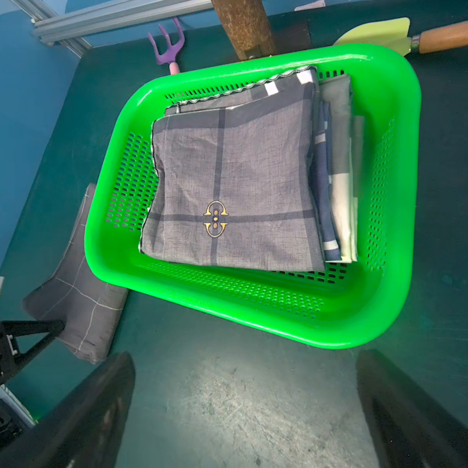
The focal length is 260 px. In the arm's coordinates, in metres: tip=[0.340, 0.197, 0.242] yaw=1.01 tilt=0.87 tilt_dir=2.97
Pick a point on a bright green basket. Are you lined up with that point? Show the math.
Bright green basket: at (270, 320)
Going straight down, the gripper lands at: (305, 346)
Gap right in the picture: about -0.027 m
Gap up in the picture: about 0.019 m
Picture right, in the arm's axes = (cos(yaw), sin(yaw)) = (cos(1.01), sin(1.01)) = (0.532, 0.847)
Picture up, in the arm's axes = (-sin(yaw), cos(yaw)) = (-0.847, 0.532)
Move = gap right * picture right + gap up * picture up = -0.027 * (0.532, 0.847) + 0.019 * (-0.847, 0.532) = (-0.030, -0.013) m
New position = tip + move = (0.340, 0.197) + (-0.030, -0.013) = (0.310, 0.184) m
Distance to move = sqrt((-0.030)^2 + (-0.013)^2) = 0.033 m
Lined up (within 0.02 m)? 0.033 >= 0.02, so no
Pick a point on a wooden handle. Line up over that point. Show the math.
Wooden handle: at (452, 30)
Going straight down, the gripper lands at: (305, 346)
Gap right in the picture: about 0.174 m
Gap up in the picture: about 0.309 m
Picture right, in the arm's axes = (cos(yaw), sin(yaw)) = (cos(1.01), sin(1.01)) = (0.532, 0.847)
Picture up, in the arm's axes = (-sin(yaw), cos(yaw)) = (-0.847, 0.532)
Move = gap right * picture right + gap up * picture up = 0.174 * (0.532, 0.847) + 0.309 * (-0.847, 0.532) = (-0.169, 0.312) m
New position = tip + move = (0.340, 0.197) + (-0.169, 0.312) = (0.171, 0.509) m
Distance to move = sqrt((-0.169)^2 + 0.312^2) = 0.355 m
Lined up to begin with (within 0.02 m)? 0.355 >= 0.02, so no
